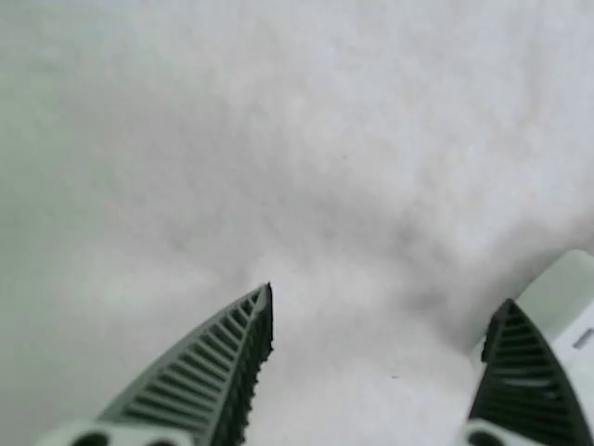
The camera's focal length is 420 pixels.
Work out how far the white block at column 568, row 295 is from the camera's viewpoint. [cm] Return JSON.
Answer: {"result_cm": 12.4}
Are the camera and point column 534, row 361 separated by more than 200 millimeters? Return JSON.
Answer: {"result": false}
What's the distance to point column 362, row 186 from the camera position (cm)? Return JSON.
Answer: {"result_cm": 12.1}
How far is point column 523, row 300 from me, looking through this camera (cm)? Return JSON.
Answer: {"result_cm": 13.0}
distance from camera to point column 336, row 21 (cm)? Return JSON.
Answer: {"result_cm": 10.6}
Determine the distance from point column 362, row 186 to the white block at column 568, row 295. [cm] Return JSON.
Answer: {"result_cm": 6.9}
